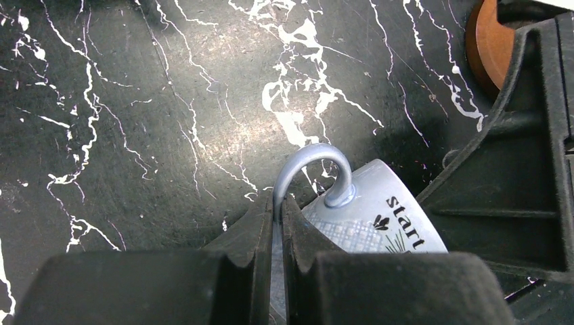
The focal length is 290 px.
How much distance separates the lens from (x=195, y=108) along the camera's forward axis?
7.68 inches

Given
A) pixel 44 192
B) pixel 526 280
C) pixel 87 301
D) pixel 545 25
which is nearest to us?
pixel 87 301

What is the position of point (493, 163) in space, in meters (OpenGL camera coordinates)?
(0.097, 0.001, -0.133)

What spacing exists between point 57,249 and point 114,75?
113mm

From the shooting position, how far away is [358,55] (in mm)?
217

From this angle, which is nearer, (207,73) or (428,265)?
(428,265)

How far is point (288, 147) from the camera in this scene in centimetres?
20.3

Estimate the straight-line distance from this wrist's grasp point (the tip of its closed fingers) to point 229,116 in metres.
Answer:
0.078

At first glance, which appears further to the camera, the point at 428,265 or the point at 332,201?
the point at 332,201

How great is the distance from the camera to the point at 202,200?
0.627 ft

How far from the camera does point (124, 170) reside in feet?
0.606

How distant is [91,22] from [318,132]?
16.7cm

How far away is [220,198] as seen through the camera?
19.3 cm

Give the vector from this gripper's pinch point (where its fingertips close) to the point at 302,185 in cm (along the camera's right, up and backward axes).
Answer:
(1.6, 0.4, -5.3)

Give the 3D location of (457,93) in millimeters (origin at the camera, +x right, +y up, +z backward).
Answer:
(138, 57, -228)

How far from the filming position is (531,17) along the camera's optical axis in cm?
16.6

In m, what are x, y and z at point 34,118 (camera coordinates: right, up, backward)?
(-0.153, 0.029, -0.179)

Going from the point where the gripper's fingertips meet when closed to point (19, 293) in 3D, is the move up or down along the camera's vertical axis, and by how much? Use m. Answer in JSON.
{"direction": "down", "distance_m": 0.058}

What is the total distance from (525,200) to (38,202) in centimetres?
25.8

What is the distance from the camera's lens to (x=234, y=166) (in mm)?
196

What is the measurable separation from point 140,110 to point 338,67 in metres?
0.141

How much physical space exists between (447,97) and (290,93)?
4.89 inches

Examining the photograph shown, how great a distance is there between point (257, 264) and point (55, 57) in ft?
0.665

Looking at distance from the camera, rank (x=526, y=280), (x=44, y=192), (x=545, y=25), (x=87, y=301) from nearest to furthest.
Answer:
(x=87, y=301), (x=545, y=25), (x=44, y=192), (x=526, y=280)

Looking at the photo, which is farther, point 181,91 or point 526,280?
point 526,280

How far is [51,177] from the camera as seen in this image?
0.178 m

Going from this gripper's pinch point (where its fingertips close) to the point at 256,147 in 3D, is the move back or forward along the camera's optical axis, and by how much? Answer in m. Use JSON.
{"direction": "forward", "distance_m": 0.050}
